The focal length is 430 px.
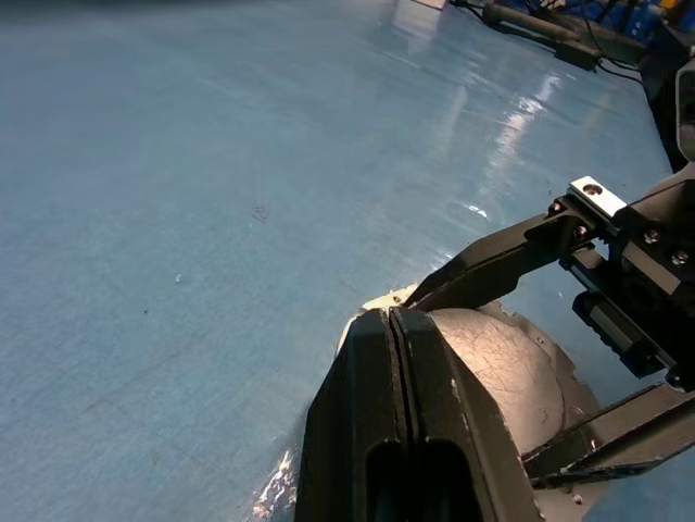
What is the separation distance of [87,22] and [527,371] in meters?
0.42

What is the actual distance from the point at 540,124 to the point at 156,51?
0.39 meters

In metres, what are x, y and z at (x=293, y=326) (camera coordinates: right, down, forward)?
(-0.023, 0.027, 0.185)

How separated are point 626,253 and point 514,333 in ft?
0.14

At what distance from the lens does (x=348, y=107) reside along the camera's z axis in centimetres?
36.6

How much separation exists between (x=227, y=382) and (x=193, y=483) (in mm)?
36

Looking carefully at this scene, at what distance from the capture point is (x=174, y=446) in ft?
0.46

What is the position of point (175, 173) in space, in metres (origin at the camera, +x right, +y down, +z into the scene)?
(-0.100, -0.053, 0.246)

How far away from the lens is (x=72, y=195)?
21.7 cm

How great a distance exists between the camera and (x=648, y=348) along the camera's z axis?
0.430 ft

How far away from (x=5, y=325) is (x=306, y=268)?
123 mm

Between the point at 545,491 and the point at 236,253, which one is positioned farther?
the point at 236,253

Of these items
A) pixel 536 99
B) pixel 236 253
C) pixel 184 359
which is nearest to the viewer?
pixel 184 359

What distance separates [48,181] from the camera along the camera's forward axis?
0.22 m

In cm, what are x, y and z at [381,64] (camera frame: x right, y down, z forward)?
(3.7, -21.7, 46.0)

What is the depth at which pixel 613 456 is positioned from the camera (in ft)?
0.32

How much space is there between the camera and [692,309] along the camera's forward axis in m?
0.12

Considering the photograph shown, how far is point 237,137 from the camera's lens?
11.38 inches

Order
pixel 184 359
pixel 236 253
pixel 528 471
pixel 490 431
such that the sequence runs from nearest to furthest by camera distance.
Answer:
pixel 490 431
pixel 528 471
pixel 184 359
pixel 236 253

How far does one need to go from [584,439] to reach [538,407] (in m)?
0.02

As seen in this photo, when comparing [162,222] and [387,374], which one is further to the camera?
[162,222]

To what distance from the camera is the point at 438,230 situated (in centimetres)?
26.6
